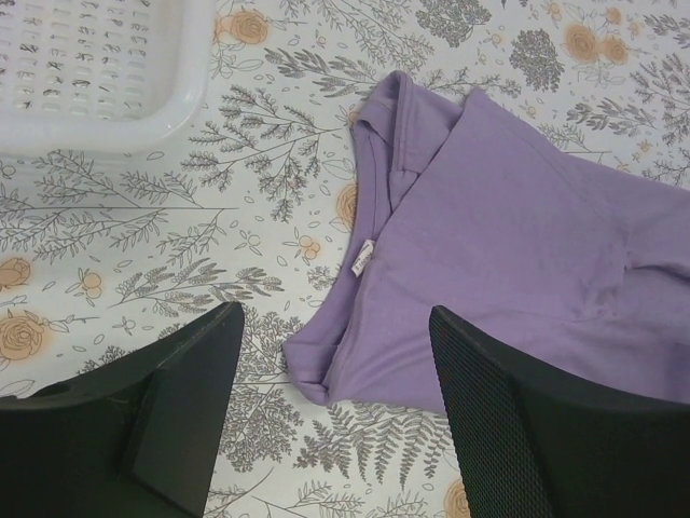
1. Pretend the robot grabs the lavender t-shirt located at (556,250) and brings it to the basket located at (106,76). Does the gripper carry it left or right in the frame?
Left
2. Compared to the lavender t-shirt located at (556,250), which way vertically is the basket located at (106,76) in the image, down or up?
Up
